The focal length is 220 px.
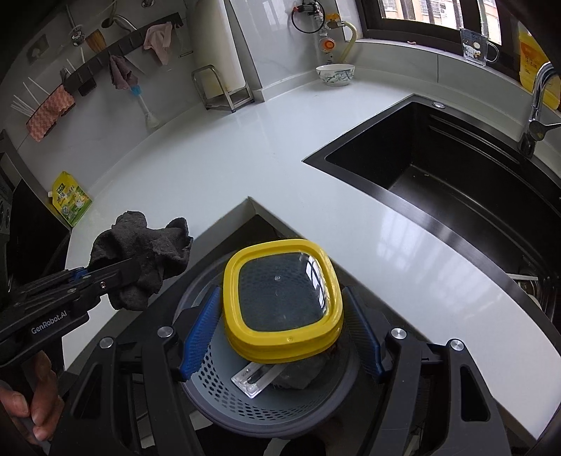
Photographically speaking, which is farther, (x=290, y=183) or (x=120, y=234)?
(x=290, y=183)

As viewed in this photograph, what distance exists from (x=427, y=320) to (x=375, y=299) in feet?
0.175

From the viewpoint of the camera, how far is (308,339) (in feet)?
0.303

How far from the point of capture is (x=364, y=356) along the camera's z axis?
7.5 cm

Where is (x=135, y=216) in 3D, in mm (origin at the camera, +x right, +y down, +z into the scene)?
(-150, -23, 183)

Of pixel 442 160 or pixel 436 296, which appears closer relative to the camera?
pixel 436 296

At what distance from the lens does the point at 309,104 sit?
44.5 centimetres

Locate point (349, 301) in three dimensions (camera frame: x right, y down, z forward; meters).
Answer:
(0.034, 0.031, 0.101)

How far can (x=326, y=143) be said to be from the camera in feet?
1.057

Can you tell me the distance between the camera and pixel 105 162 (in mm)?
523

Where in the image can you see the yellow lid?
[282,302]

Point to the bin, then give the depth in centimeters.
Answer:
(267, 403), 28.1 centimeters

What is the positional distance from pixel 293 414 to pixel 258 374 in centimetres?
13.5

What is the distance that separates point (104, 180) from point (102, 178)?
0.036 feet

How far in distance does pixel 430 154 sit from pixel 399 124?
0.478ft

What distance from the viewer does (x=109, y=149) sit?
1.672 feet

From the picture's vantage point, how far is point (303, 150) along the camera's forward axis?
32.5 centimetres

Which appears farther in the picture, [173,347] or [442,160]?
[442,160]

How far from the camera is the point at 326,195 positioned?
253 millimetres
